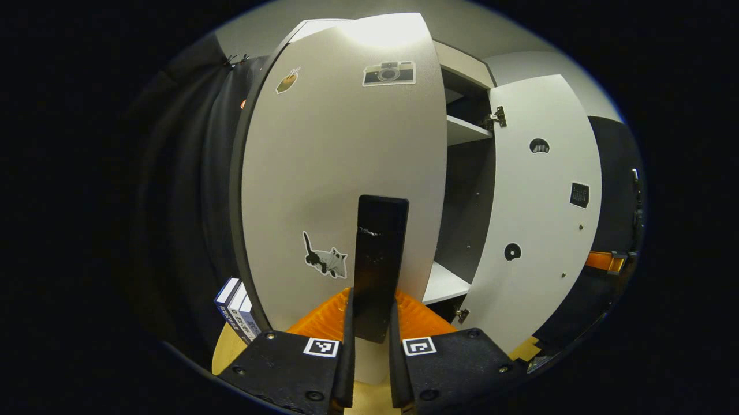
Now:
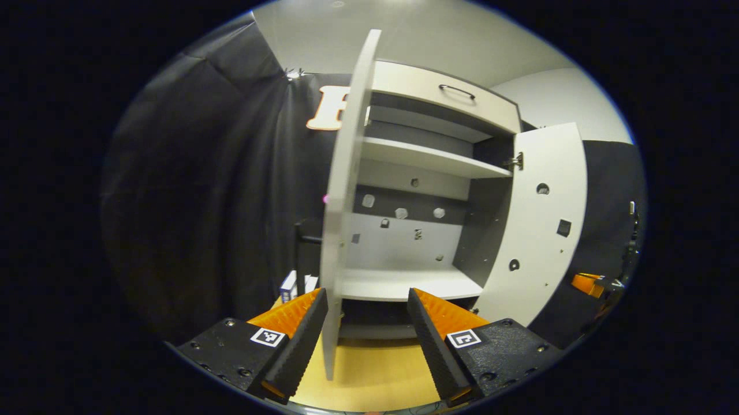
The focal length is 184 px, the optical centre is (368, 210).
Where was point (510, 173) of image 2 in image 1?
[489, 132]
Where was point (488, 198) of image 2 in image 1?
[464, 168]
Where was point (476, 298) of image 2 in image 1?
[462, 298]
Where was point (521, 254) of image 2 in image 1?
[520, 236]
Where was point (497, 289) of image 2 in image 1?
[491, 284]
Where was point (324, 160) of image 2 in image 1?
hidden
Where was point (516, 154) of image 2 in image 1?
[494, 109]
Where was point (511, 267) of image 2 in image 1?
[509, 255]
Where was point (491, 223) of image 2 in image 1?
[469, 199]
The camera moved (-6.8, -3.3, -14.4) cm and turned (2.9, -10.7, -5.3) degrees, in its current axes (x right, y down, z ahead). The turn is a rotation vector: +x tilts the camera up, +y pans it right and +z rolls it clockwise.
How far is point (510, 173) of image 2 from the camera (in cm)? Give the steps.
In image 1: (489, 132)
Lens distortion: too large to triangulate
Depth by eye ≈ 41.2 cm
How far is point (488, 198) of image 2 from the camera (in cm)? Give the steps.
In image 1: (464, 168)
Lens distortion: too large to triangulate
Depth by eye ≈ 54.5 cm
